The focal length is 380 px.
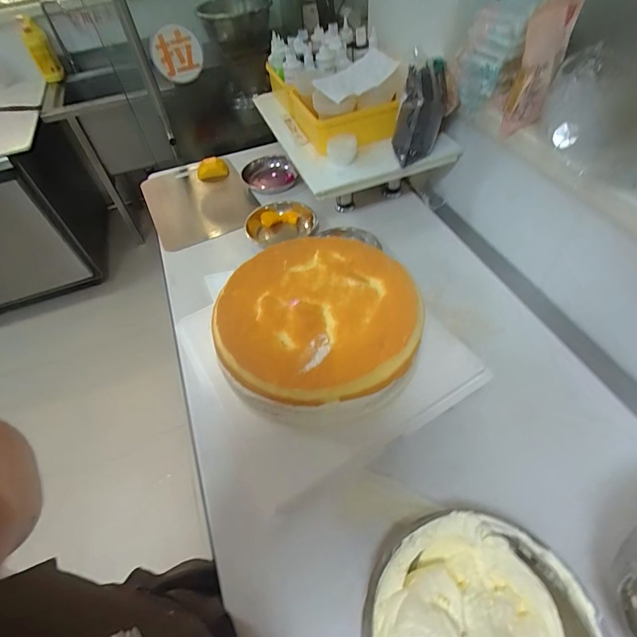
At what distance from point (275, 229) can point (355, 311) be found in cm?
63.3

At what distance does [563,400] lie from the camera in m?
0.68

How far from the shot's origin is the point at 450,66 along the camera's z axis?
2.723 feet

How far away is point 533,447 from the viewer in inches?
25.99

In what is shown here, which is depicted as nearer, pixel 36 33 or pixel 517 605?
pixel 517 605

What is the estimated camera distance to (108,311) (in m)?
2.05

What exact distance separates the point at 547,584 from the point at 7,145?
2.33 m

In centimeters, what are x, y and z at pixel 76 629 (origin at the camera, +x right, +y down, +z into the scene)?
(-16.2, 20.9, 25.4)

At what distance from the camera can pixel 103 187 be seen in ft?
7.65

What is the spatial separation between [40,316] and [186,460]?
121.1 centimetres

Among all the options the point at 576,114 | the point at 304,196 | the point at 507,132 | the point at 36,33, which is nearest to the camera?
the point at 576,114

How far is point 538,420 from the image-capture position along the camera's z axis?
0.67 m

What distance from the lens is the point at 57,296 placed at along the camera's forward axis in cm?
204.7

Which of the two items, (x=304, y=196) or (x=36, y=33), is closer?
(x=304, y=196)

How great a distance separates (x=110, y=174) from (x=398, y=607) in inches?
101.48

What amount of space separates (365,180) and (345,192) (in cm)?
5.3

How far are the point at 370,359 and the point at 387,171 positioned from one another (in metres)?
0.61

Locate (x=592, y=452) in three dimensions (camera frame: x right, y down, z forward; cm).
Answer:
(45.7, 22.4, 63.2)

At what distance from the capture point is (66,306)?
82.05 inches

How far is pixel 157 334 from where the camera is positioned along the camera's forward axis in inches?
75.60

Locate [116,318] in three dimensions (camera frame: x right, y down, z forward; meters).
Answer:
(-1.077, -0.002, 2.022)

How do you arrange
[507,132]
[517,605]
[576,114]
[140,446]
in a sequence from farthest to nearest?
[140,446], [507,132], [576,114], [517,605]

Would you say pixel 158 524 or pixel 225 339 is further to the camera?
pixel 158 524
